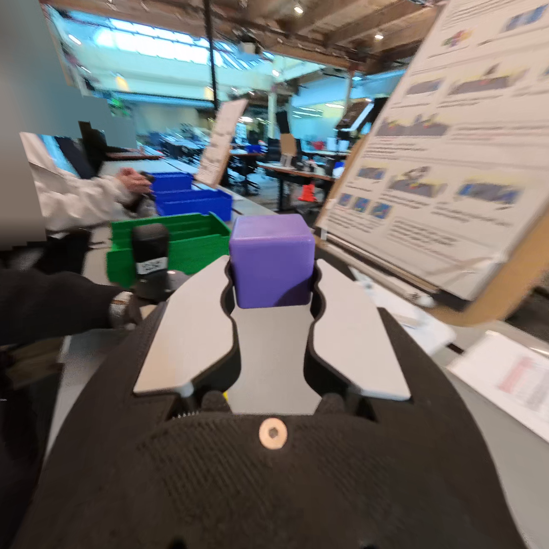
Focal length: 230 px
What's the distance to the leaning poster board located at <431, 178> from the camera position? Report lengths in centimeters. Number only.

32.6

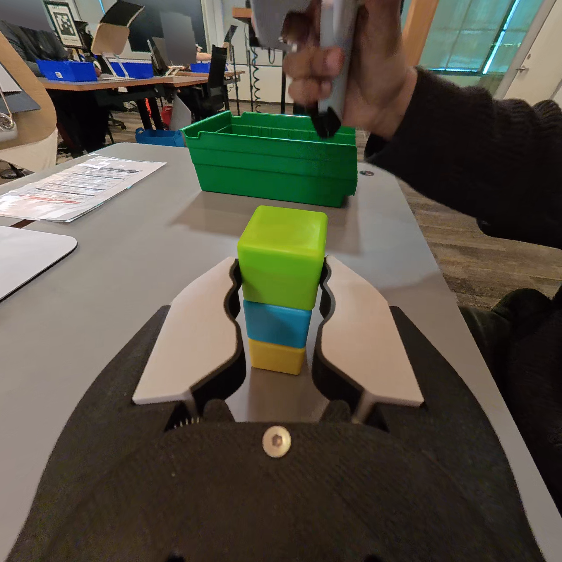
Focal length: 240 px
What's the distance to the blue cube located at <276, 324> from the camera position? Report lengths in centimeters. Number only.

14.6

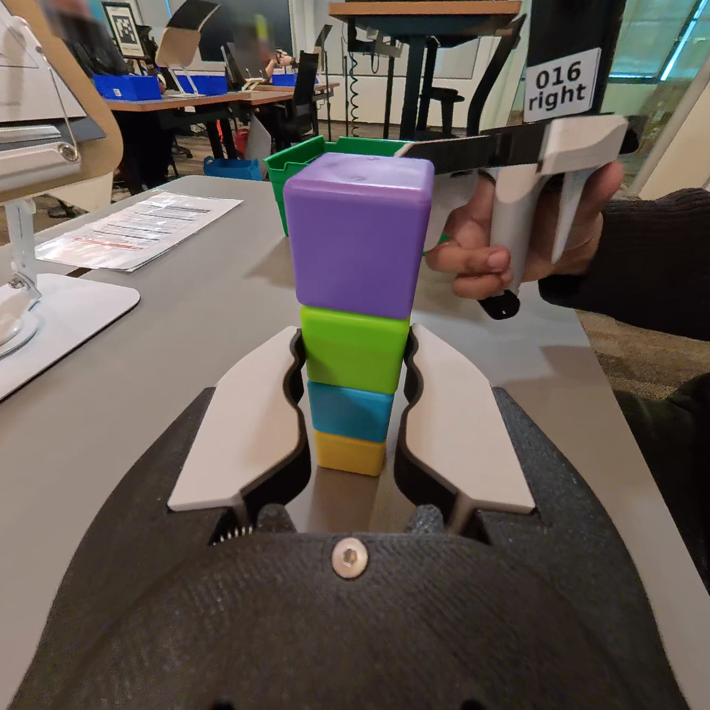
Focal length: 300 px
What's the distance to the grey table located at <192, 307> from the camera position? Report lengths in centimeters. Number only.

32.5

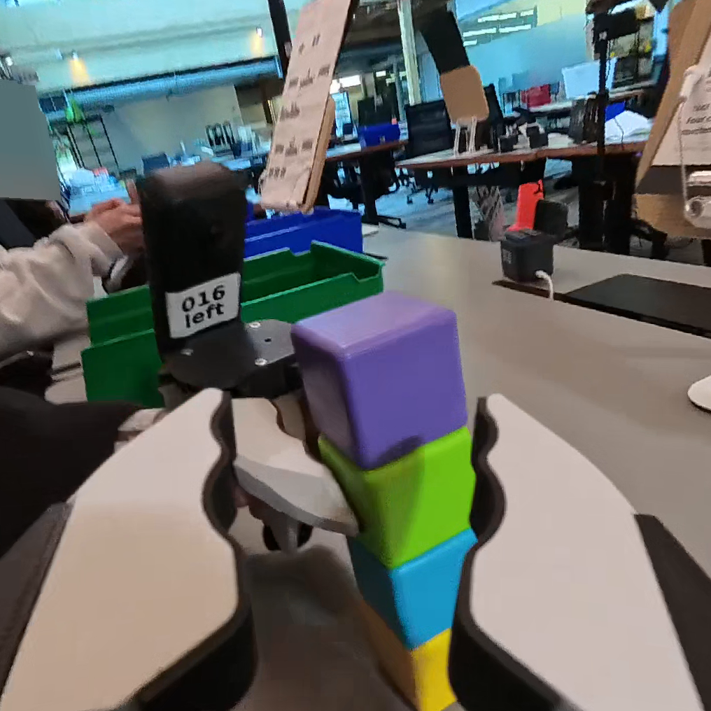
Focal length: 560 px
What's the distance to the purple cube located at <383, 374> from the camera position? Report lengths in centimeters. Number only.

17.0

